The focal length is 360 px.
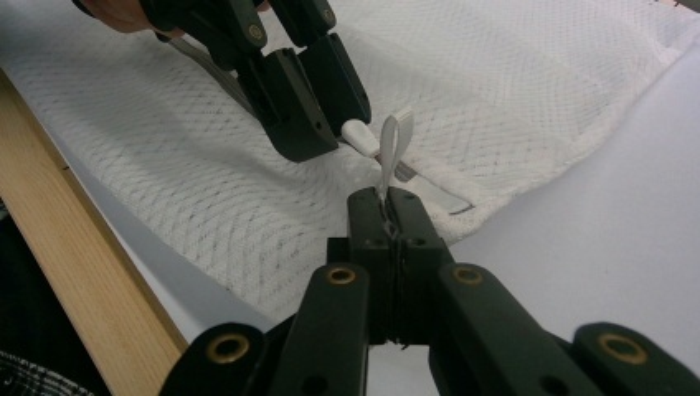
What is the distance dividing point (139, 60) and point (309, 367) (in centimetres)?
22.6

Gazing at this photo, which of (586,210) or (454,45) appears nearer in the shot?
(586,210)

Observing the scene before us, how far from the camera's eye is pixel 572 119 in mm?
260

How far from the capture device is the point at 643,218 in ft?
0.751

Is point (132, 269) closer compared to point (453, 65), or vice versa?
point (132, 269)

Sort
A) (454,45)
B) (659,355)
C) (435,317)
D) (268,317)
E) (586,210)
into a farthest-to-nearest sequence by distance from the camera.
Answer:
(454,45) → (586,210) → (268,317) → (435,317) → (659,355)

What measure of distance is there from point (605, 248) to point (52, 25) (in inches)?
14.26

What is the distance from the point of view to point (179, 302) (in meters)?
0.159

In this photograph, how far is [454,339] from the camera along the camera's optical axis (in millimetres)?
62

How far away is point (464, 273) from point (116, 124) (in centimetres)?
19.9

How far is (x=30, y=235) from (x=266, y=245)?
12.1cm

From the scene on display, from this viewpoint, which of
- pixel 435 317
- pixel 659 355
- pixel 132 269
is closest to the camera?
pixel 659 355

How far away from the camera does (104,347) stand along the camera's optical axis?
0.506 ft

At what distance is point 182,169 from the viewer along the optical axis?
179mm

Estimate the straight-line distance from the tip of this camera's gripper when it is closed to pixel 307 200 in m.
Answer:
0.065

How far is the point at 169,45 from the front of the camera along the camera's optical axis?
22.2 centimetres

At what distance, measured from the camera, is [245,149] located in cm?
18.7

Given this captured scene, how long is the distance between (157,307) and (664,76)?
0.423 meters

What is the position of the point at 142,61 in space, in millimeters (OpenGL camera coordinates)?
(-122, 80, -210)

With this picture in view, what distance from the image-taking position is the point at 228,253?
15.3 centimetres

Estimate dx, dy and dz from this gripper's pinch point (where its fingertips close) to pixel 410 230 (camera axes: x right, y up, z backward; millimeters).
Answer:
(5, -1, 29)

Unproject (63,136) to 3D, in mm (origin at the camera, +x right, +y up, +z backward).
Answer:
(-153, 33, -190)

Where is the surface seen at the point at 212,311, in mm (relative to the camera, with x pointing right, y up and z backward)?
(-61, -50, -159)

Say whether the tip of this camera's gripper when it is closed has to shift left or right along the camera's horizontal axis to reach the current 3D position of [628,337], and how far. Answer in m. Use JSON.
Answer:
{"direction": "right", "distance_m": 0.035}

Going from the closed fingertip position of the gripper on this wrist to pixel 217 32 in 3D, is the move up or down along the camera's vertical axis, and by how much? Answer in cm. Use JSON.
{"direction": "up", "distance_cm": 6.3}

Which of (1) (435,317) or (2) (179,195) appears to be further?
(2) (179,195)

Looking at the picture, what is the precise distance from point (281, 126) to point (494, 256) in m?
0.136
